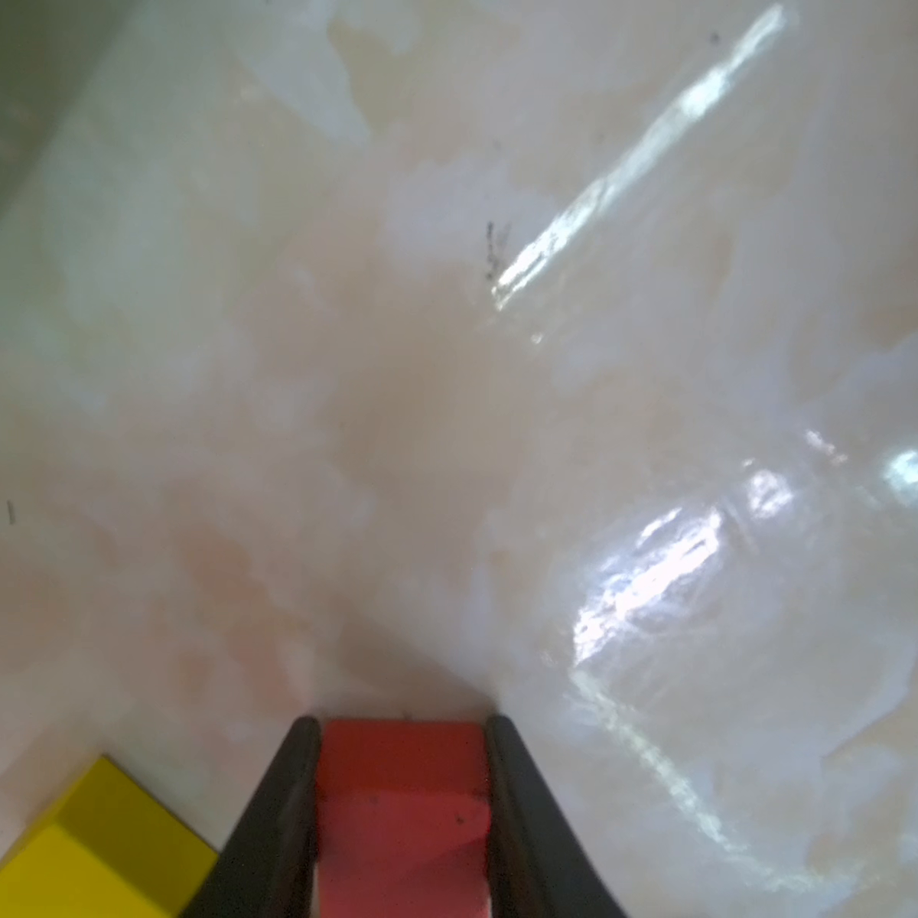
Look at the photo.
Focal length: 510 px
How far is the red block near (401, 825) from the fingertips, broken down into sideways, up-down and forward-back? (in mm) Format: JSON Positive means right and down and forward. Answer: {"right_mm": 0, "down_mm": 2, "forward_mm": -13}
